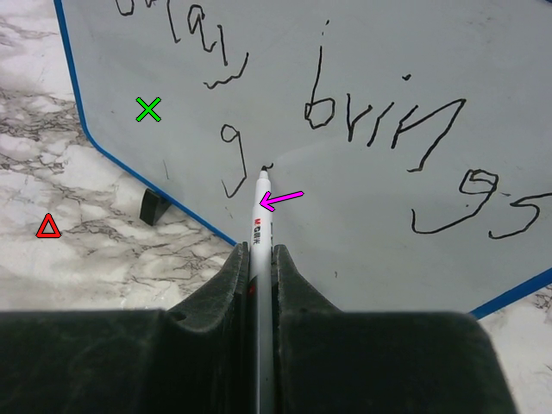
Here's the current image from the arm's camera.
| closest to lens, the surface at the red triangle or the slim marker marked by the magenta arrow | the slim marker marked by the magenta arrow |
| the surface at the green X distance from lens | 8.4 inches |
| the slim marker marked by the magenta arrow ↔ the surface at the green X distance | 4.3 inches |
